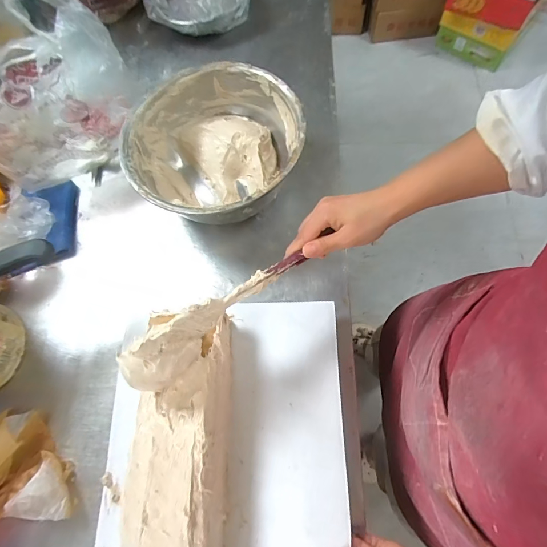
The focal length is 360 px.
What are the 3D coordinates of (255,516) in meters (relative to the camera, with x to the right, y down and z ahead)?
(-0.020, 0.273, 0.410)

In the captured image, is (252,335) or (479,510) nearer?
(479,510)

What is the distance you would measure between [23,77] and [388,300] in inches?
44.07

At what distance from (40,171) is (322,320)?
0.473 m

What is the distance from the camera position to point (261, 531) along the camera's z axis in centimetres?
40.3

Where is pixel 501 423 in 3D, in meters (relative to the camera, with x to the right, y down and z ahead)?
(0.182, 0.119, 0.291)

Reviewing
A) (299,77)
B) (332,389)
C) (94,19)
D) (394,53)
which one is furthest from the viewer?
(394,53)

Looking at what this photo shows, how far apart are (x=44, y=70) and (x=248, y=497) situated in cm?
59.7

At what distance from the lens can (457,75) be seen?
147.5cm

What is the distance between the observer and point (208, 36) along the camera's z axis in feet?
2.348

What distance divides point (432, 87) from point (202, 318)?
1501mm

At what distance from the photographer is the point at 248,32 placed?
0.729m

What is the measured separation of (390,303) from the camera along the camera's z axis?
1258 mm

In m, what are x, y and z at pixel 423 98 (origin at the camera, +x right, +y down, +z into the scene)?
(0.596, -0.693, 1.444)

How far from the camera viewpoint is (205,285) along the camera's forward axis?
1.796 feet

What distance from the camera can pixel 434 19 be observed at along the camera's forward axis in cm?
148.1

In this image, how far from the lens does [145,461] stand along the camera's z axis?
1.234 ft

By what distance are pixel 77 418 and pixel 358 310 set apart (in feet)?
3.115

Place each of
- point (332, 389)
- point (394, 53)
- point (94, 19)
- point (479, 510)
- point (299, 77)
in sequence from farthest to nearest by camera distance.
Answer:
point (394, 53)
point (299, 77)
point (94, 19)
point (332, 389)
point (479, 510)

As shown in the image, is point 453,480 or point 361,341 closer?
point 453,480

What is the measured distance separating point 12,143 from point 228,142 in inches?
11.76

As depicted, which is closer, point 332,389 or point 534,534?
point 534,534

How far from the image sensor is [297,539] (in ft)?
1.310
